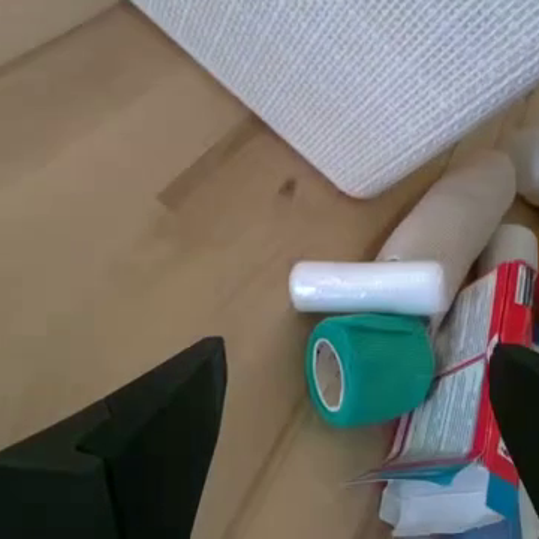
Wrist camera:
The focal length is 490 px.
Suppose you tipped the photo onto its side so its top edge faced right. Which of the white tube or the green roll would sit nearer the left edge? the green roll
Scrolling through this picture from its lower end, which of the white tube or the green roll do you come across first? the green roll
